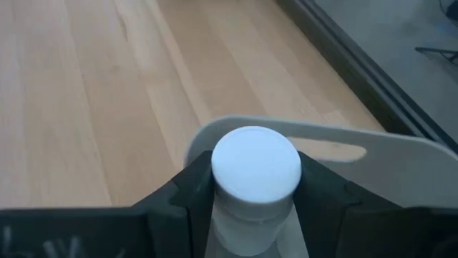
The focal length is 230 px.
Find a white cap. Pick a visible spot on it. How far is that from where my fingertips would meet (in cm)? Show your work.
Where the fingertips would meet: at (250, 168), depth ~ 10.9 cm
White cap: at (255, 157), depth ~ 10.0 cm
Forward = object depth - fingertip depth = 10.0 - 10.9 = -0.9 cm
Right of the fingertips ~ 0.1 cm
Down from the fingertips ~ -0.6 cm
Distance = sqrt(forward**2 + right**2 + down**2) = sqrt((-0.9)**2 + 0.1**2 + (-0.6)**2) = 1.1 cm
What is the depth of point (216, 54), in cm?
24.3
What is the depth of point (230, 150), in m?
0.101
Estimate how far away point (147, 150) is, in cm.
18.2
